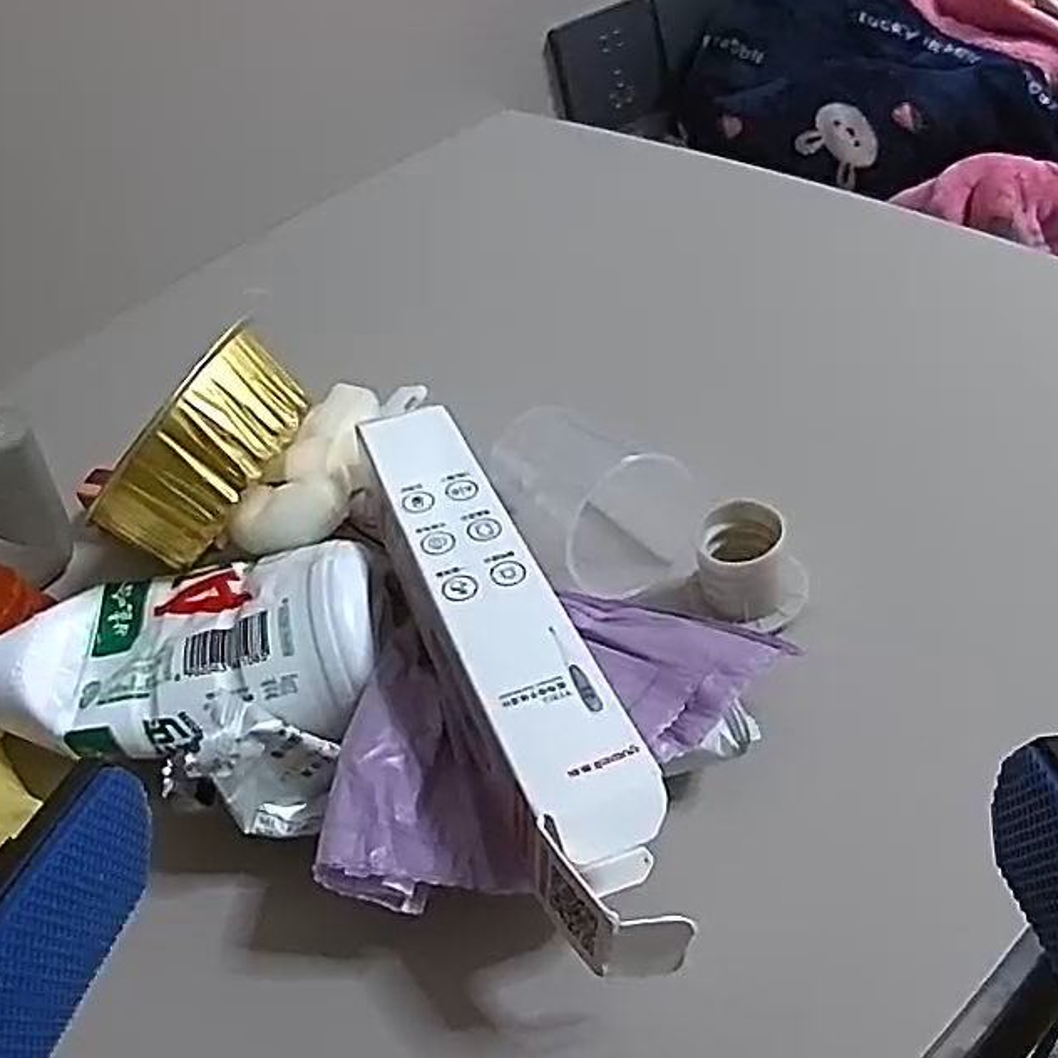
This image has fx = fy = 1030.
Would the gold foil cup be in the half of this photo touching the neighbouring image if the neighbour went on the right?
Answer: no
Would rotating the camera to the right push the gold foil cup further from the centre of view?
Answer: yes
